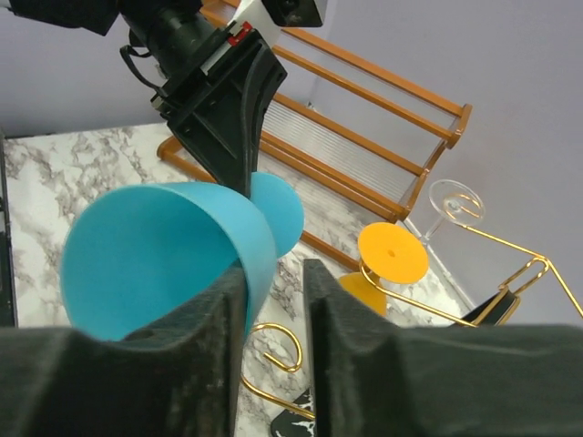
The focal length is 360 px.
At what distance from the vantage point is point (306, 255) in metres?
0.690

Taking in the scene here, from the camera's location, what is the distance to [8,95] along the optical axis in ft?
2.233

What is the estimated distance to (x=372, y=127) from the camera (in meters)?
0.802

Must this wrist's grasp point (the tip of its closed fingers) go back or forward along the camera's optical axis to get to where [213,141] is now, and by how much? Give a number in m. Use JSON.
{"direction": "forward", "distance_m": 0.137}

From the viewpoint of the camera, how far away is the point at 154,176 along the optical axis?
2.387 feet

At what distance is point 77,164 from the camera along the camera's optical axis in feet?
2.305

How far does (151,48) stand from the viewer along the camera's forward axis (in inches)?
11.64

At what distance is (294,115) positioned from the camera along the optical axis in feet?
2.650

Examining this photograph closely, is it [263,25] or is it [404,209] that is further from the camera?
[404,209]

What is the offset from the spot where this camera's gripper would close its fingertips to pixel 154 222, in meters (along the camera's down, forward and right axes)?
(-0.017, 0.014, -0.056)

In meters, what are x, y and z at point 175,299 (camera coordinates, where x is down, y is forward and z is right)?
(0.037, 0.166, -0.055)

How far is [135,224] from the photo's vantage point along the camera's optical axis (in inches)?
6.23

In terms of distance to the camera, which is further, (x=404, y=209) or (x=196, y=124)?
(x=404, y=209)

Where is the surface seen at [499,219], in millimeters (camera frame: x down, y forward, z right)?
(-1, 636, 369)

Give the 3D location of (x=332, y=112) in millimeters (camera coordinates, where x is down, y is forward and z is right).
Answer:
(-279, 926, 100)

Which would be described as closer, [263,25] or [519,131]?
[263,25]

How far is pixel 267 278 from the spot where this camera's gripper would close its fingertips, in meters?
0.014

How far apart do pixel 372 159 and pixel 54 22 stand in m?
0.564

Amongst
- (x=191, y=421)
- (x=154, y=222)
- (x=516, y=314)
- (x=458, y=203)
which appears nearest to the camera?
(x=191, y=421)

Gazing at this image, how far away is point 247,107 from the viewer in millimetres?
275

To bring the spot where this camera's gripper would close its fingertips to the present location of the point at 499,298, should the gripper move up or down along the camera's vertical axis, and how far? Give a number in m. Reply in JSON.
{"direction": "down", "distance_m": 0.061}

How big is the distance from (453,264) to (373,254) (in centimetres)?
46.9

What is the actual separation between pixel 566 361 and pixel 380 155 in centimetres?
67.9

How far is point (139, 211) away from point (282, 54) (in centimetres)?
48.3

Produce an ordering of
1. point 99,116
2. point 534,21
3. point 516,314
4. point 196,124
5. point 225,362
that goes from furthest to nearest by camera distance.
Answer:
point 99,116 → point 516,314 → point 534,21 → point 196,124 → point 225,362

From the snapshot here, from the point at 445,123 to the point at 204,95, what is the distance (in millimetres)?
458

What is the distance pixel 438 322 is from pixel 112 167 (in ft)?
2.307
